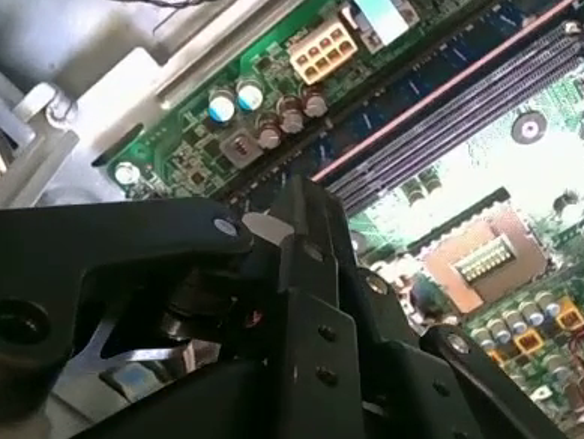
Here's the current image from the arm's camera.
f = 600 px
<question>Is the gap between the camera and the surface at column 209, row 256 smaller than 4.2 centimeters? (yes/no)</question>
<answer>No.</answer>
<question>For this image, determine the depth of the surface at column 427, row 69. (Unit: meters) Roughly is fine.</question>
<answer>Approximately 0.17 meters.</answer>
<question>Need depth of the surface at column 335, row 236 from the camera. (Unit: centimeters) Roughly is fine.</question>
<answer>Around 14 centimeters.</answer>
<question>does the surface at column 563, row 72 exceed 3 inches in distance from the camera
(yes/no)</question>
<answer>Yes.</answer>
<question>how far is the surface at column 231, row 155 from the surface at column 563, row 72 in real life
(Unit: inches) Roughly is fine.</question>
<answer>Straight line: 4 inches.</answer>
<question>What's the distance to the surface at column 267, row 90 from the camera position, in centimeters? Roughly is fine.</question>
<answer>Somewhere near 19 centimeters.</answer>
